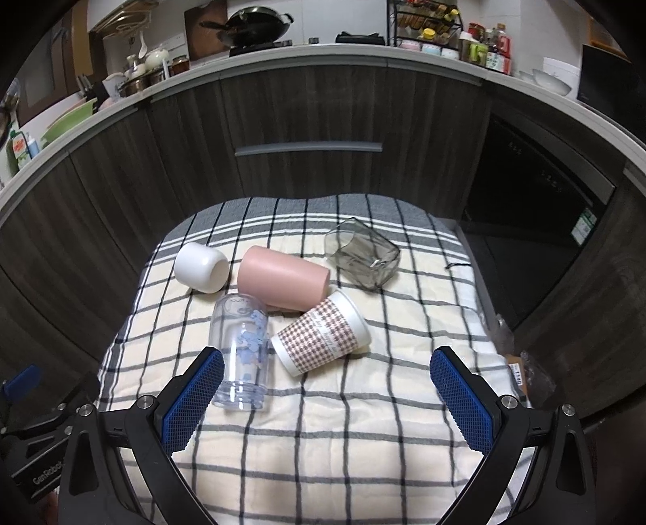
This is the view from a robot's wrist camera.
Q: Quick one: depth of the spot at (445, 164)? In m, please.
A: 0.852 metres.
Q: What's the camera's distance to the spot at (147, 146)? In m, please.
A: 0.753 metres.
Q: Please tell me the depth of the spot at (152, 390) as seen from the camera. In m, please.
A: 0.247 metres.
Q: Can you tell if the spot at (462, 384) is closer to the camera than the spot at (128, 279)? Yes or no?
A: Yes.
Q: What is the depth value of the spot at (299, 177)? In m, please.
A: 0.968 metres.
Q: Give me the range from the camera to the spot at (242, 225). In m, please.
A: 0.450 metres.
